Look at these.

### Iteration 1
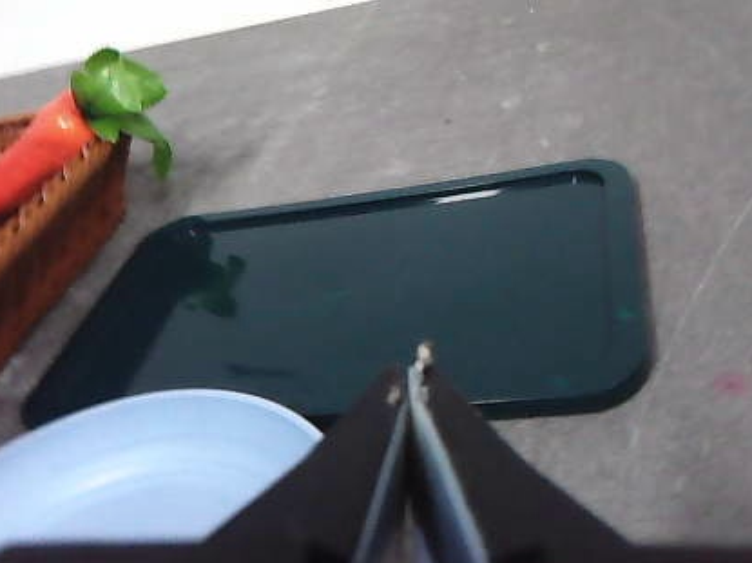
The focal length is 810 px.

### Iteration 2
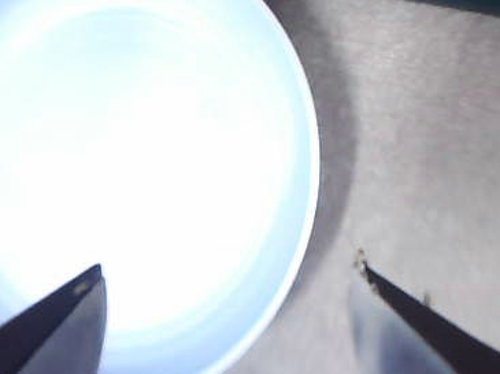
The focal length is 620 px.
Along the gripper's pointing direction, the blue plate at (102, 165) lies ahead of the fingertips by 15.9 centimeters.
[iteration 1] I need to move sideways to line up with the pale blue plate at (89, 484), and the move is 12.2 centimeters left.
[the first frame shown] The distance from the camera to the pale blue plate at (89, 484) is 31.1 centimeters.
